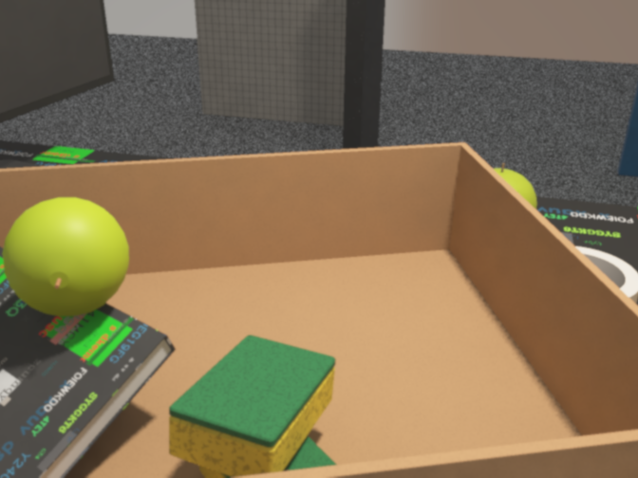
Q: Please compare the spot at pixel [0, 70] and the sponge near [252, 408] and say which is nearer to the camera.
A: It looks like the sponge near [252, 408] is nearer.
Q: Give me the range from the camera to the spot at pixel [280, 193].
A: Maybe 0.66 m.
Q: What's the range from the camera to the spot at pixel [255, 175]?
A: 0.65 m or so.
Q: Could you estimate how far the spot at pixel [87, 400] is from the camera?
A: Depth: 0.43 m.
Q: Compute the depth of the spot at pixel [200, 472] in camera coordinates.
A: I'd estimate 0.45 m.
